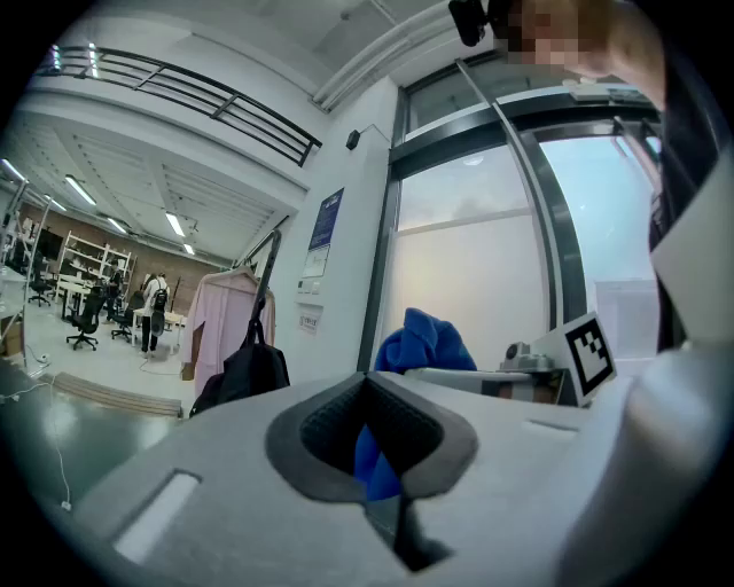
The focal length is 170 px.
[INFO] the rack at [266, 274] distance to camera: 18.3 in
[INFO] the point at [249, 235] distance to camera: 119.0 in
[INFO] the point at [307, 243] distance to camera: 51.7 in
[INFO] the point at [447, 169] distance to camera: 41.0 in
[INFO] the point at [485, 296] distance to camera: 29.5 in
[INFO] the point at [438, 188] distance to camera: 41.9 in
